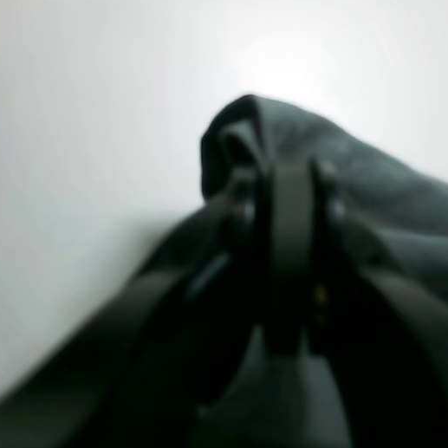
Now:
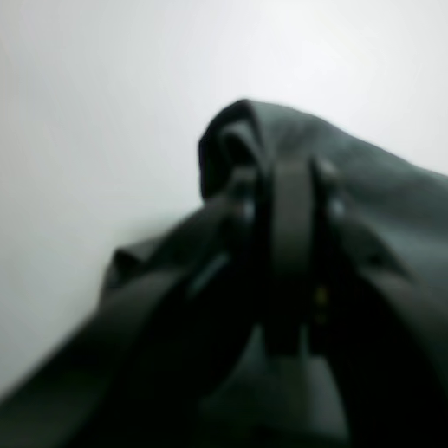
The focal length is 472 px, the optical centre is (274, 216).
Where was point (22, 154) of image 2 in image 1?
out of view
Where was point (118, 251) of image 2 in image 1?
hidden
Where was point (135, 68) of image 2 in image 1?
[109, 168]
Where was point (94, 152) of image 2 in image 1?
[65, 260]
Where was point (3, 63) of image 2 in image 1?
out of view
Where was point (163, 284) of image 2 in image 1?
on the gripper
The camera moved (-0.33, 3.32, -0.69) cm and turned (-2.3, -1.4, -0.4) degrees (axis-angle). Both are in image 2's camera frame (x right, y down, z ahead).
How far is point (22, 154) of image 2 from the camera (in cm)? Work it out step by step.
In image 1: out of view, so can't triangulate
Depth by eye ~ 17.7 cm
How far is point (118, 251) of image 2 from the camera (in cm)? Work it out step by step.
In image 1: hidden, so can't triangulate
Depth by eye ~ 17.7 cm
